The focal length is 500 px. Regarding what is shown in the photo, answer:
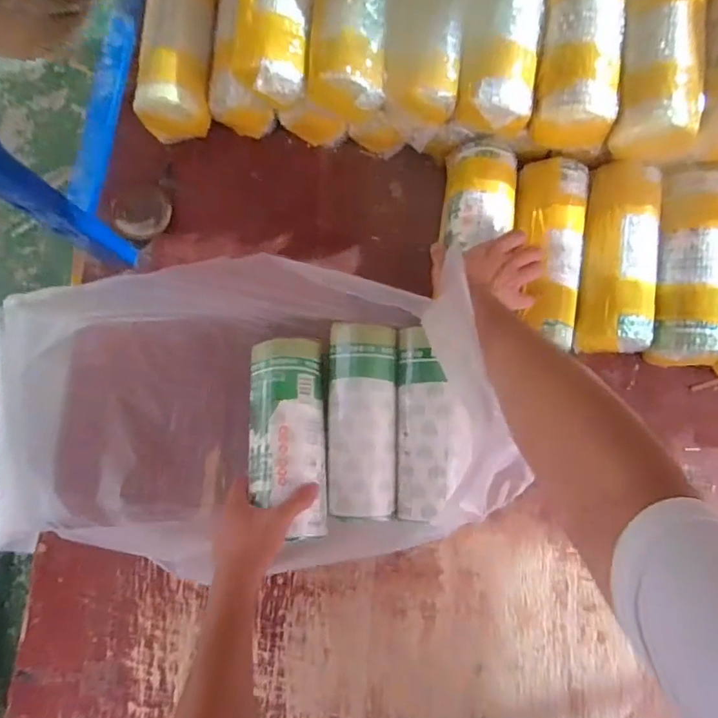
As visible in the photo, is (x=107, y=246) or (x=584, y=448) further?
(x=107, y=246)

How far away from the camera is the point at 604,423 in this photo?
33.0 cm

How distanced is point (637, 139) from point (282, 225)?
479 millimetres

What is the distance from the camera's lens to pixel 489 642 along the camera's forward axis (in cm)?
64.4

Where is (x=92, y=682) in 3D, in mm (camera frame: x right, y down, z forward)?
(-341, 415, 634)

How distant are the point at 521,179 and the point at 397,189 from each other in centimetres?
17.7

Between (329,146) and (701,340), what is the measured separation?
56.1 cm

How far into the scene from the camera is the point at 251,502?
56.9 centimetres

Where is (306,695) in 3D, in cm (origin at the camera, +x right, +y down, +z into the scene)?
(-6.7, 43.4, 63.5)

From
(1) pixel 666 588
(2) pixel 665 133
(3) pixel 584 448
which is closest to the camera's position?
(1) pixel 666 588

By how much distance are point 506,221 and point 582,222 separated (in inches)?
4.29

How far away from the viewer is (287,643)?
0.642 metres

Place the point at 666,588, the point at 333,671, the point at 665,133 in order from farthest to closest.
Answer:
1. the point at 333,671
2. the point at 665,133
3. the point at 666,588

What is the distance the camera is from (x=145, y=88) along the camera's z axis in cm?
66.4

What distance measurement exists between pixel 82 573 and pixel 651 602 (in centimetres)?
67.2

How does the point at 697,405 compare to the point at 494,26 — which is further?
the point at 697,405

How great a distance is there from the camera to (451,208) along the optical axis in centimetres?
64.4

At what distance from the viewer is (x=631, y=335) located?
59.7cm

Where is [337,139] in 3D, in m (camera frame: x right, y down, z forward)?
(-0.031, -0.317, 0.722)

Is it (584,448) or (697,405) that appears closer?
(584,448)

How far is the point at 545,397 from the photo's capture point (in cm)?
37.7

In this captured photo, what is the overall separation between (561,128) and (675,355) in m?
0.319

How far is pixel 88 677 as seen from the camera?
634 millimetres
